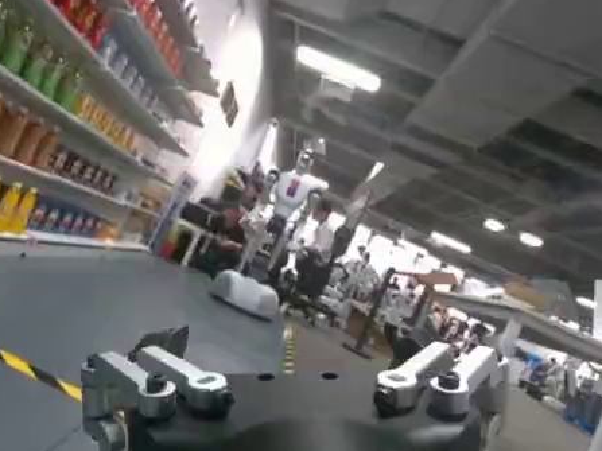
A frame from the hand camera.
<question>From where the camera is, is the spot at pixel (x=30, y=304) the more distant one compared to the spot at pixel (x=54, y=426)?
Options: No | Yes</question>
<answer>Yes</answer>
<question>distance from camera to the spot at pixel (x=295, y=199)?
Options: 4.35 meters | 10.11 meters | 6.63 meters | 15.41 meters</question>
<answer>4.35 meters</answer>
<question>How far would I have to move to get from the spot at pixel (x=264, y=302) to the spot at pixel (x=30, y=304) in a straight line?
Options: 1.33 meters | 2.88 meters</question>
<answer>2.88 meters</answer>
<question>The spot at pixel (x=228, y=292) is how far from the spot at pixel (x=282, y=187)?
Options: 1.15 meters | 2.42 meters | 0.55 meters</question>
<answer>1.15 meters</answer>
<question>Tell me the distance from the camera to the spot at pixel (x=282, y=187).
Options: 15.20 meters | 8.14 meters | 4.36 meters</question>
<answer>4.36 meters</answer>
<question>Checking: how far is the spot at pixel (x=264, y=302) from my camera right now?
Options: 4.36 meters | 2.11 meters</question>
<answer>4.36 meters</answer>
